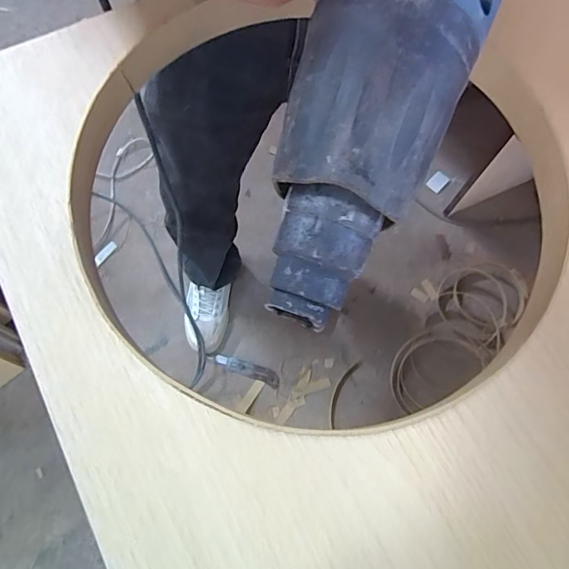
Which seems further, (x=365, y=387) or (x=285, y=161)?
(x=365, y=387)

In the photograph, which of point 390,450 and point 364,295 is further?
point 364,295

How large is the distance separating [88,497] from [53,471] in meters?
1.06

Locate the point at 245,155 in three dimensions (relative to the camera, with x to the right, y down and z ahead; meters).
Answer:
(-0.062, -0.203, 0.708)

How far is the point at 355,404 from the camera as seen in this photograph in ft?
3.47

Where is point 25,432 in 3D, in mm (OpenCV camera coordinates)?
(-605, 345, 1070)

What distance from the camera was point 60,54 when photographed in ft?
0.71

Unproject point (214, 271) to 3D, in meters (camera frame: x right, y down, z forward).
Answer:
(-0.143, -0.026, 0.922)

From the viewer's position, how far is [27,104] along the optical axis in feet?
0.68

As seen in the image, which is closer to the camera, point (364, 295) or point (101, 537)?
point (101, 537)

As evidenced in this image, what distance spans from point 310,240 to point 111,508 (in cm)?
11.6

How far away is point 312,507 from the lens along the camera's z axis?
159mm

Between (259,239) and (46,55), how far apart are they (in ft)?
3.15

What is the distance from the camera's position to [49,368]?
0.565 ft

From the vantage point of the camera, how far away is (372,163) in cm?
14.9

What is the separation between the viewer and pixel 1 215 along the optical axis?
19.0 centimetres

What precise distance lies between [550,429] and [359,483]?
76mm

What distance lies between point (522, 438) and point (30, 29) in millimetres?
1714

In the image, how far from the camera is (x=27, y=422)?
107.8 cm

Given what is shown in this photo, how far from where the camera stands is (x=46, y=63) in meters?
0.21

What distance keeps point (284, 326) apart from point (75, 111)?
95.2 cm
